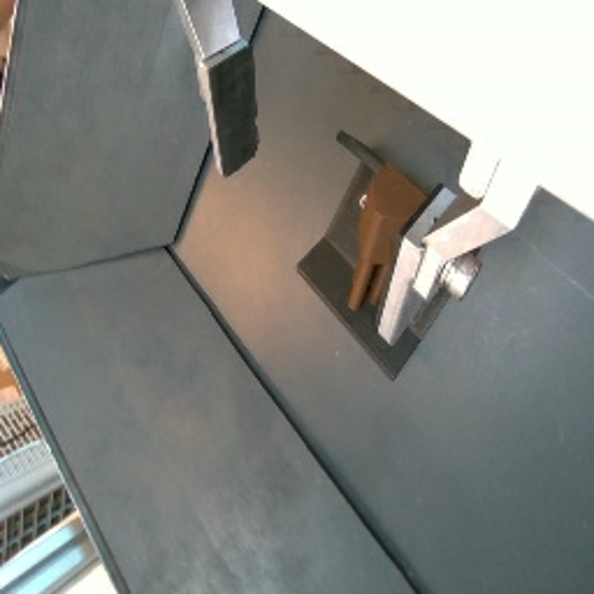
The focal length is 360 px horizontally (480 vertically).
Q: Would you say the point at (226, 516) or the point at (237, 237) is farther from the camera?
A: The point at (237, 237).
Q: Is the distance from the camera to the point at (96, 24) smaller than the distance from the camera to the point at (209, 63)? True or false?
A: False.
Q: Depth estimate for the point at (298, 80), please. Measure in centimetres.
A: 37.2cm.
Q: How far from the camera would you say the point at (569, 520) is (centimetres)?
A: 28.7cm.
